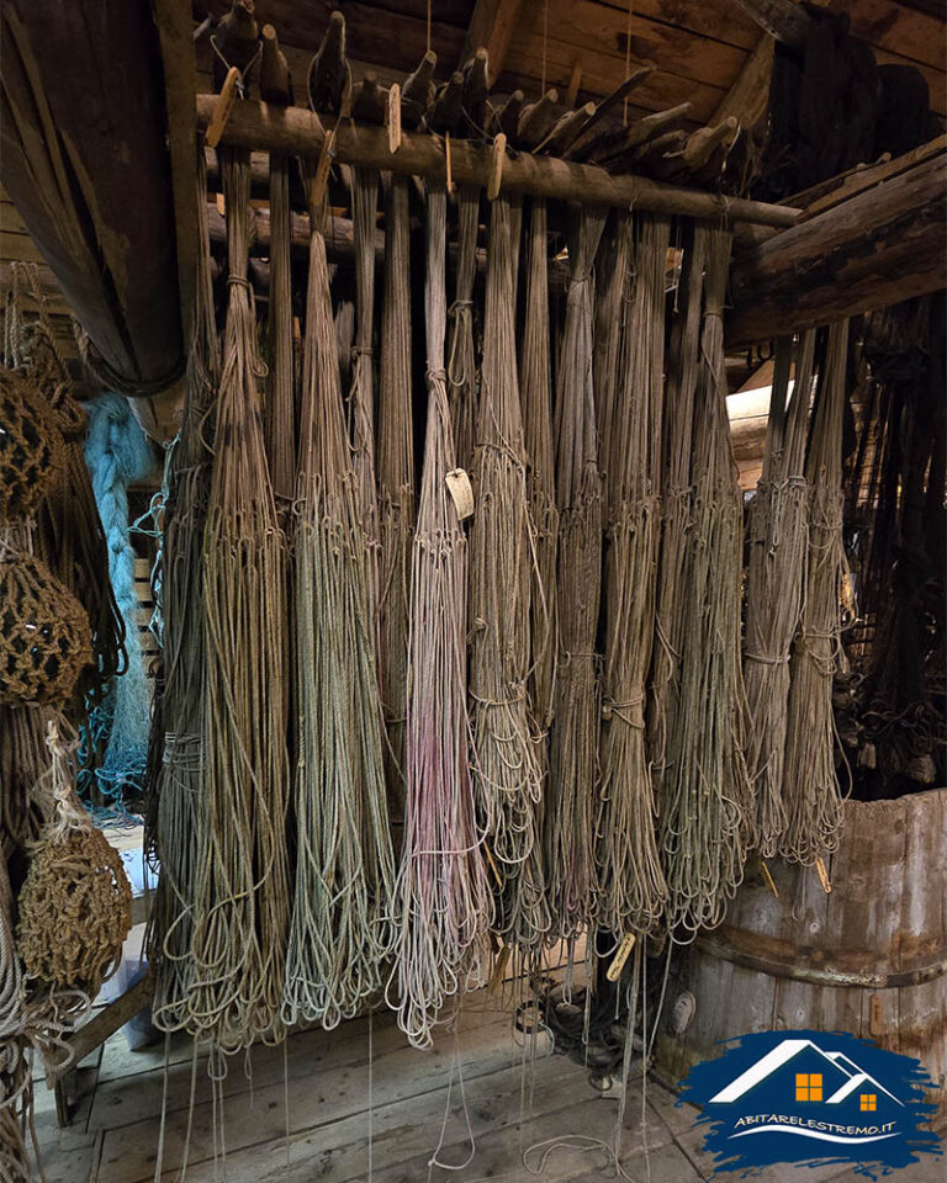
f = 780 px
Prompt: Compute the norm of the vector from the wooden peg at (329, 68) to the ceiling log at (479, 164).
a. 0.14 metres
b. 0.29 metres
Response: b.

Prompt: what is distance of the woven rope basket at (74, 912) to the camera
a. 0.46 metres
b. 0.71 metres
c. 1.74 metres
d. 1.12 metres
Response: d.

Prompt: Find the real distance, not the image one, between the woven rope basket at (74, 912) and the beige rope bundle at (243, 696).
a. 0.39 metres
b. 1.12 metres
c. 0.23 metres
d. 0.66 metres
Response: a.

